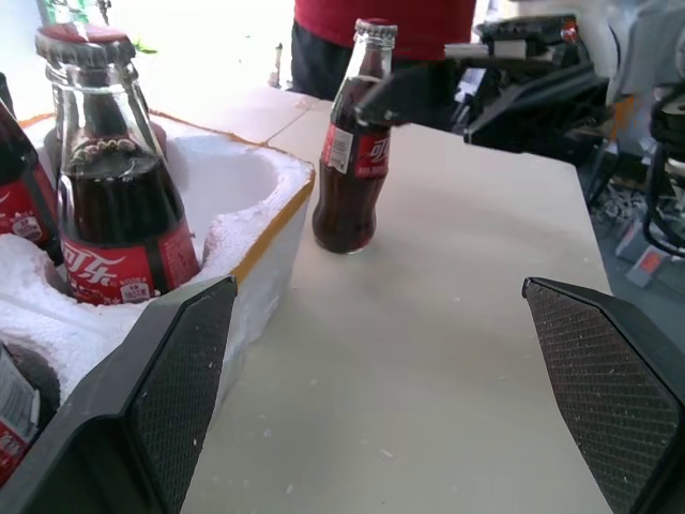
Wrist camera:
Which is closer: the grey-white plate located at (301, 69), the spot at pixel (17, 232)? Not found
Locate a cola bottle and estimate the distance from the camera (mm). (348, 161), 313 mm
